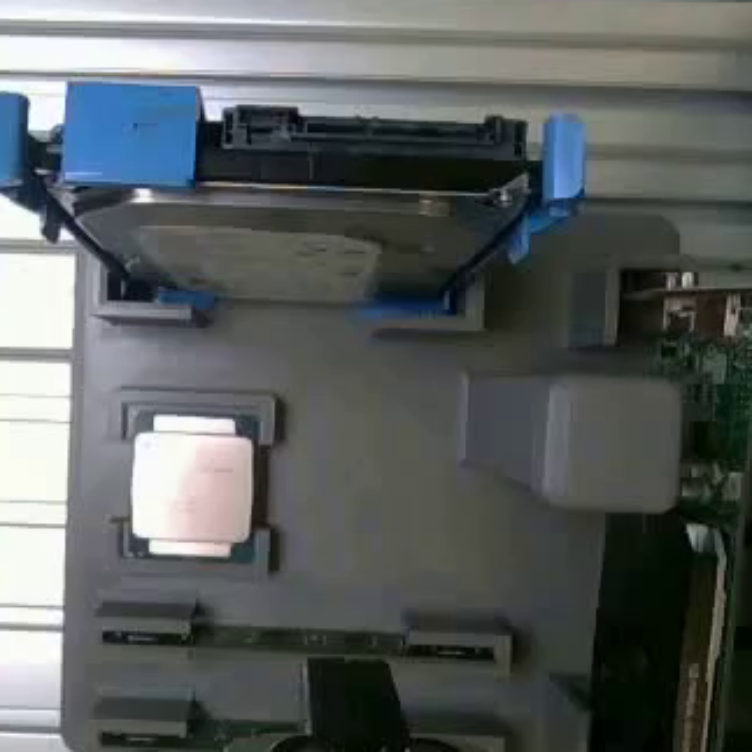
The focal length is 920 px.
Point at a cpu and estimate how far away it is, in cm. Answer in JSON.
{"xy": [194, 487], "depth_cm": 32.0}
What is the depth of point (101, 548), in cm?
33.5
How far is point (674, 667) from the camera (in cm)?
26.5
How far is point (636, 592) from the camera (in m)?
0.288
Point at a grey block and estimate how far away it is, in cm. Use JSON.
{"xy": [571, 438], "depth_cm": 19.5}
